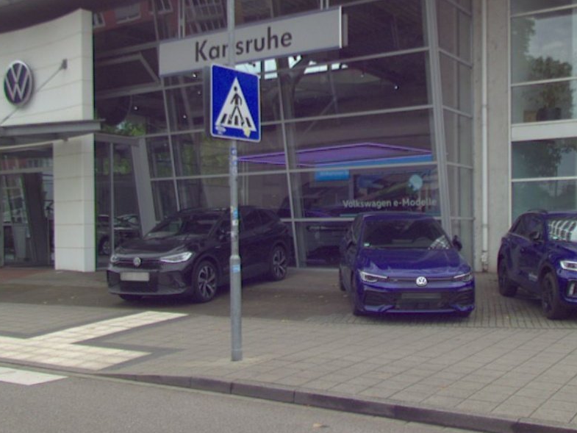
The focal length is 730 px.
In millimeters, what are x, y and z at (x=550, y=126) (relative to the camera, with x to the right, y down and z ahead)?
(5447, -1821, 15147)

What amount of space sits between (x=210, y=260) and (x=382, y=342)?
17.2ft

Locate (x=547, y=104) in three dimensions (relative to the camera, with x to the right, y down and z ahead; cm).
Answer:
(558, -233, 1575)

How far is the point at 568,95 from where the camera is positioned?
58.8 feet

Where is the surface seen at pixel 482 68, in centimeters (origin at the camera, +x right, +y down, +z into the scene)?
(419, -309, 1580)

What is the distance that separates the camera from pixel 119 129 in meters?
21.3

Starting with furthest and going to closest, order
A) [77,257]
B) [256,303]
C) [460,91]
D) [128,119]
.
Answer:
[128,119], [77,257], [460,91], [256,303]

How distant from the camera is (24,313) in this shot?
1277 centimetres

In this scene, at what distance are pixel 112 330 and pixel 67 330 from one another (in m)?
0.70

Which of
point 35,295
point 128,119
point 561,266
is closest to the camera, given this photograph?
point 561,266

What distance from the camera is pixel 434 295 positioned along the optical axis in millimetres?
10079

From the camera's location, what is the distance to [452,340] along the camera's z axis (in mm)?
8796

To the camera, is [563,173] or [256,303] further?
[563,173]

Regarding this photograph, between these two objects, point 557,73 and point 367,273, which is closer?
point 367,273

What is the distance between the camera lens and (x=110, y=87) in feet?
69.2

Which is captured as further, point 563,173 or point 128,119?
point 128,119

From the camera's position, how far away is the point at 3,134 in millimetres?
16501

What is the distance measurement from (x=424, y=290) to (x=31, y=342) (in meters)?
5.39

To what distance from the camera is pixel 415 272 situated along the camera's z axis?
1020 centimetres

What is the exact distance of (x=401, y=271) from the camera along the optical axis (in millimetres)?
10209

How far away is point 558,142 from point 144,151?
10121 millimetres

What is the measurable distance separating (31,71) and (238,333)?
466 inches

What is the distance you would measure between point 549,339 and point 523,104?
8.72 meters
